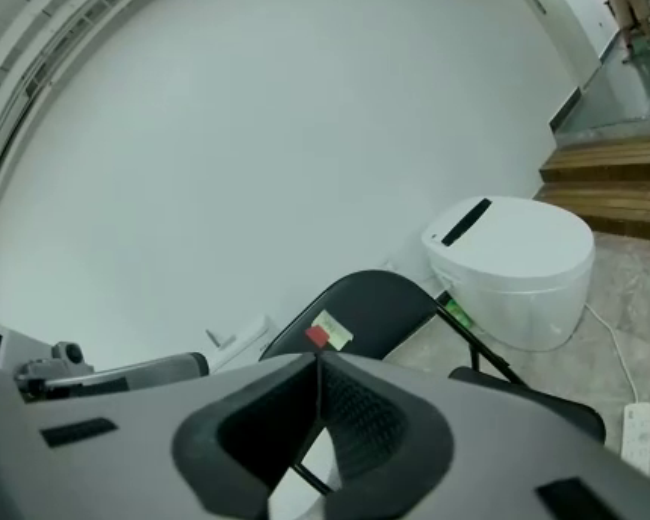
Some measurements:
Q: Compute the depth of the backrest at (369, 307) in camera coordinates. (Unit: metres) Roughly is fine.
A: 0.48
Q: The point at (224, 355): more than 1.7 metres from the lens or not?
A: no
Q: how far is the backrest at (369, 307) from the point at (445, 250) in real life
(Unit: metres) Roughly is fine.
A: 0.53
Q: What is the distance between the point at (362, 109) and the point at (416, 64), measured point to point (metres)? Roughly is fine.
A: 0.46
Q: From where this photo was taken, how far away is the point at (362, 109) (metres)? Roughly is fine.
A: 0.99
